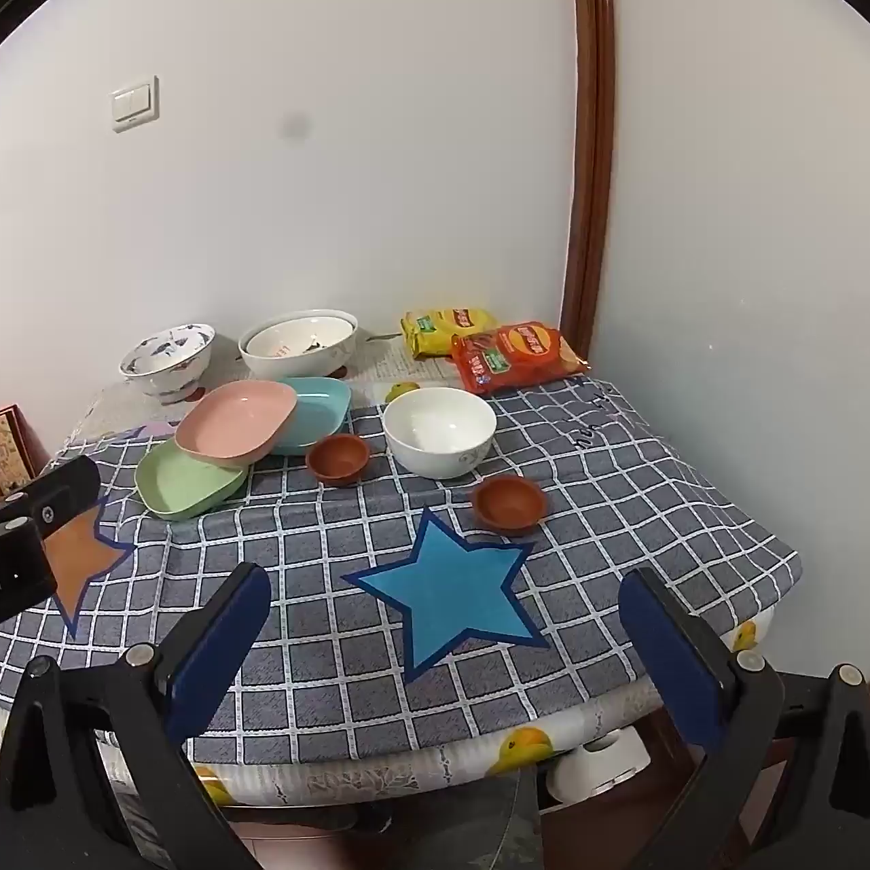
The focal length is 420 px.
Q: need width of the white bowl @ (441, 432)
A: It's about 118 mm across.
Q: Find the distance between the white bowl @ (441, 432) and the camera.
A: The white bowl @ (441, 432) sits about 493 mm away.
